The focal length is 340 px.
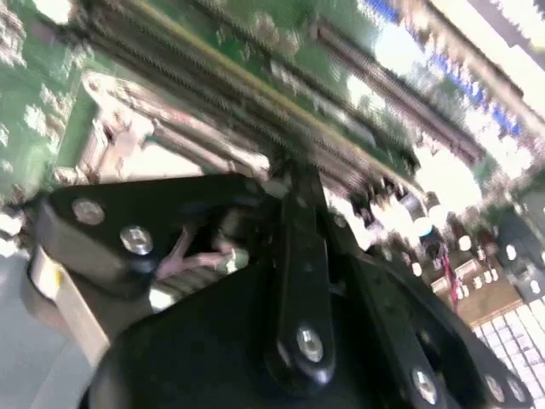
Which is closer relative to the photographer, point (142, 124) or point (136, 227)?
point (136, 227)

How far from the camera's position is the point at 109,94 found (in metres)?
0.14

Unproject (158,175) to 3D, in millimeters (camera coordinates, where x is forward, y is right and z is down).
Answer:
(158, -53, -12)

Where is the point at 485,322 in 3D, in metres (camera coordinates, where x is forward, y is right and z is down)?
(0.172, 0.110, 0.062)

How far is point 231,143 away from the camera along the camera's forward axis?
0.15 meters

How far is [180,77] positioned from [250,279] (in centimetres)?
9.0

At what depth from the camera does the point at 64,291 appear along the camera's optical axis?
71 mm

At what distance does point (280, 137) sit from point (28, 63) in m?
0.11

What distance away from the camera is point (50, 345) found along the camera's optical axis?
0.18 meters

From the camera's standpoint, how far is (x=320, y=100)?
12.3 cm

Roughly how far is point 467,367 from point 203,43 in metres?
0.11

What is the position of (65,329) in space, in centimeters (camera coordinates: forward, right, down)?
(7.7, -4.8, 3.0)

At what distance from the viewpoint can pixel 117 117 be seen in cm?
14.1

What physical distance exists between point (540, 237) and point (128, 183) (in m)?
0.17

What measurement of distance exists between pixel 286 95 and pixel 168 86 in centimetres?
5.5

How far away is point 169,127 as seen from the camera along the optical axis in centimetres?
14.5

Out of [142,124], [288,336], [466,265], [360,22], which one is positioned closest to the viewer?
[288,336]

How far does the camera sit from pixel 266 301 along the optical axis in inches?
2.99

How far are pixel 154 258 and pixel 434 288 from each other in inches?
6.75

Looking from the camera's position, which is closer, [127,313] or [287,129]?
[127,313]

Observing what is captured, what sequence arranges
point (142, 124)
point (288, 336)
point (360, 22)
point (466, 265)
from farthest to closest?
point (466, 265)
point (142, 124)
point (360, 22)
point (288, 336)

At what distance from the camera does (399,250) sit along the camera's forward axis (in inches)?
7.45

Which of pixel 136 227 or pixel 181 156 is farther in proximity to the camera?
pixel 181 156
